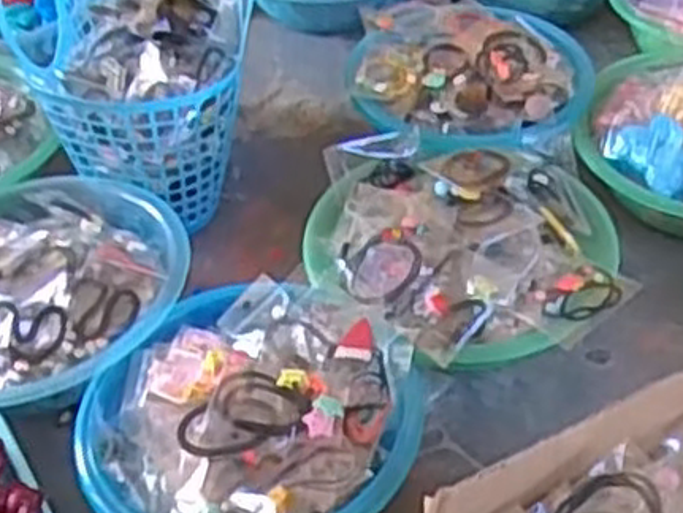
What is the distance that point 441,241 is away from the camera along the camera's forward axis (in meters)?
0.813

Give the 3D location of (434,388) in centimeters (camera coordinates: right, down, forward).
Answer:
(7.1, 10.1, 82.4)

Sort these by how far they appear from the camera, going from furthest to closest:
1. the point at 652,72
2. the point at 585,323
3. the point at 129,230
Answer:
1. the point at 652,72
2. the point at 129,230
3. the point at 585,323

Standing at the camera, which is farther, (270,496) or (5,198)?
(5,198)

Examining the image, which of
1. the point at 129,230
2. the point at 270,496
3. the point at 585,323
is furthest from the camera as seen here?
the point at 129,230

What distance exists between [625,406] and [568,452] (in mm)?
42

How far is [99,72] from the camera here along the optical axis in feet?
2.961

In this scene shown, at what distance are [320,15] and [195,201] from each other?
332mm

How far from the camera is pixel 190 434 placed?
2.340 ft

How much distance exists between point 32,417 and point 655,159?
53.2 cm

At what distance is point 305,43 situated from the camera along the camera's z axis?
118.1cm

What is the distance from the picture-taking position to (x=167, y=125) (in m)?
0.856

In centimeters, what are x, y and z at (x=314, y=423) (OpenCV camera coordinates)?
(-1.7, 10.6, 69.2)

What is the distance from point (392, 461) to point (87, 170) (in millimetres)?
390

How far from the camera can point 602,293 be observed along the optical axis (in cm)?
78.0

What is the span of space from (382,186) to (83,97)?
251 millimetres

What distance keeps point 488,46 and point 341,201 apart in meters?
0.234

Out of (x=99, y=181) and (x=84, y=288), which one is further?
(x=99, y=181)

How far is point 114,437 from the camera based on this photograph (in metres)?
0.713

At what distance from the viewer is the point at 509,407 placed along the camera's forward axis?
813 millimetres

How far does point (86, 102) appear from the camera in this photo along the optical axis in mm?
880

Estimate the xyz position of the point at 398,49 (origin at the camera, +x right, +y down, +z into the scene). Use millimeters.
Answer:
(55, -198, 1030)

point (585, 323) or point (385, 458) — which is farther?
point (585, 323)
